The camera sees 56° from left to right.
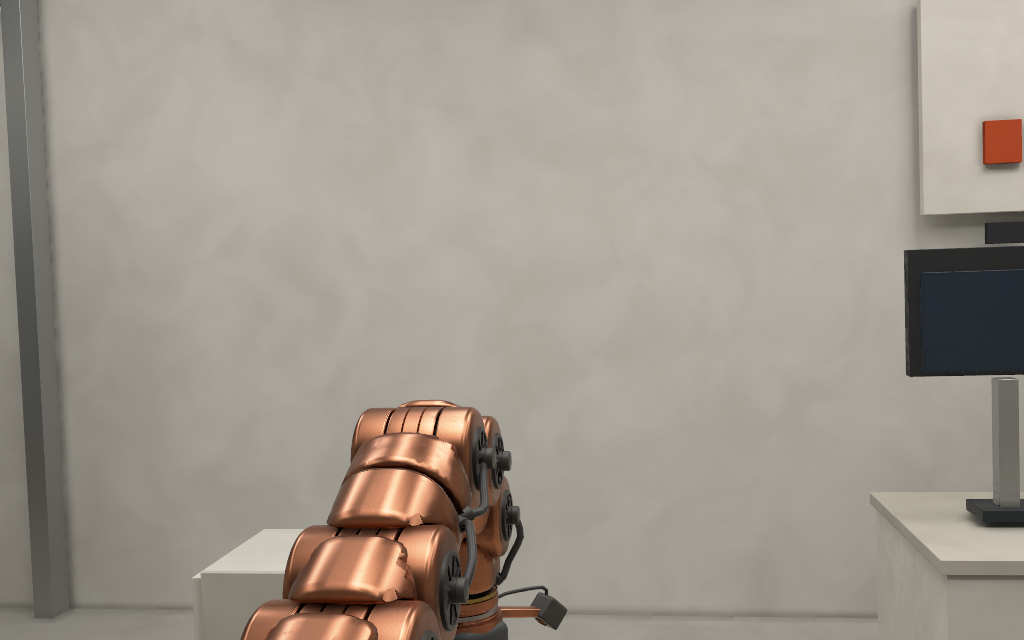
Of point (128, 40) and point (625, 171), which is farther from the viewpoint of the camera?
point (128, 40)

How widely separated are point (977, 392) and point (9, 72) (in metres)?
4.202

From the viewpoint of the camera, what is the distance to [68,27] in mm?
4239

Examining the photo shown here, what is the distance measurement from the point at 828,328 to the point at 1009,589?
176.5cm

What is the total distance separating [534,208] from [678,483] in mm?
1274

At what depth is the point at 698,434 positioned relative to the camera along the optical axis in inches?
155.96

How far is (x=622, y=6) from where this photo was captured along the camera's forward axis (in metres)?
3.922

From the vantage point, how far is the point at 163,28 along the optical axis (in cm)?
418.2

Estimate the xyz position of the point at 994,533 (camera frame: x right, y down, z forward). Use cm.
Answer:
(120.3, 53.2, 242.3)

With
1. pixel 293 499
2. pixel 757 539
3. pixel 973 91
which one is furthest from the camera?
pixel 293 499

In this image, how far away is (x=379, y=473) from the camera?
24.46 inches

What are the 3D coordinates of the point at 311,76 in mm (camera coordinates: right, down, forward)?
(-847, -1028, 4105)

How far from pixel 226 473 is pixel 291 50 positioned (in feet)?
6.038

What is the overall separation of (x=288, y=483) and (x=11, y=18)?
7.561 ft

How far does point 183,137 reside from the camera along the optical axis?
4.193 meters

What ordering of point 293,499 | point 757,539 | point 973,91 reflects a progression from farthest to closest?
point 293,499 > point 757,539 > point 973,91

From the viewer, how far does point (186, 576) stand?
4.285m

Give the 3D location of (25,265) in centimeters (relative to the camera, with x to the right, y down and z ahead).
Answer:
(-209.1, -23.4, 417.7)

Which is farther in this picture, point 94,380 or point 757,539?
point 94,380

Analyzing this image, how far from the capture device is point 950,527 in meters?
2.492

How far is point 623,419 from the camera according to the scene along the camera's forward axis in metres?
3.999

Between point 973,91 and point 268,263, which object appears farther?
point 268,263

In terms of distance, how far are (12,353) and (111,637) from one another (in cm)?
134.5
